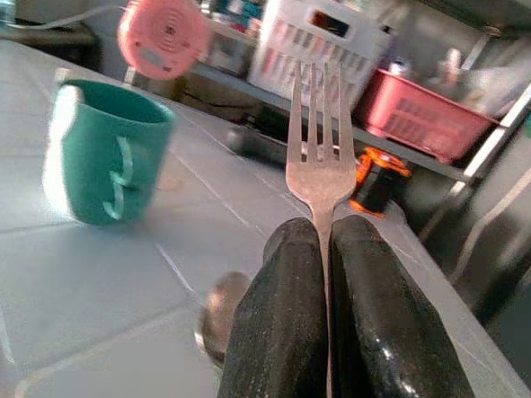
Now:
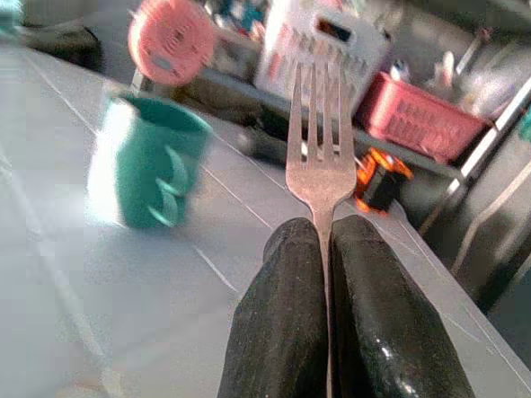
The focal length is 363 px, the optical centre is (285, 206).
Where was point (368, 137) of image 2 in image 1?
[367, 136]
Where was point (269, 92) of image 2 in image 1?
[263, 88]
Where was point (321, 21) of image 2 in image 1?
[317, 15]
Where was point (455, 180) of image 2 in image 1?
[460, 180]
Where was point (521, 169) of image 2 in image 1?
[528, 170]
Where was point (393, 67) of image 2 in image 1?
[393, 63]
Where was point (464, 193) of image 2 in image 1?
[468, 194]
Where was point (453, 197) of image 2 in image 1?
[457, 198]
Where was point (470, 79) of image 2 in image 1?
[476, 76]
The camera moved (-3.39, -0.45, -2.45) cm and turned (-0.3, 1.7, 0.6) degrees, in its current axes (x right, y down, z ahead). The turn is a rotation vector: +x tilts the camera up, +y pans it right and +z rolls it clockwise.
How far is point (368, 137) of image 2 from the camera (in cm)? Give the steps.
Match in image 1: (367, 136)
Lens distortion: small
With the camera's turn undone = (367, 136) rotated by (0.3, -1.7, -0.6) degrees = (355, 134)
Shift in x = 355 - 368 = -13 px
Pixels from centre = 355 - 285 = 70 px
Depth = (focal length * move right - pixels from centre * move ahead) / shift = (363 * (-3.39) - 70 * (-2.45)) / (-13) = (-1230.57 - (-171.5)) / (-13) = -1059.07 / (-13) = 81.5 cm
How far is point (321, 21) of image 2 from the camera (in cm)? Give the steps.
Match in image 1: (317, 15)
Lens distortion: small
With the camera's turn undone = (317, 15) rotated by (0.3, -1.7, -0.6) degrees = (304, 13)
Shift in x = 304 - 321 = -17 px
Pixels from centre = 304 - 285 = 19 px
Depth = (focal length * move right - pixels from centre * move ahead) / shift = (363 * (-3.39) - 19 * (-2.45)) / (-17) = (-1230.57 - (-46.55)) / (-17) = -1184.02 / (-17) = 69.6 cm
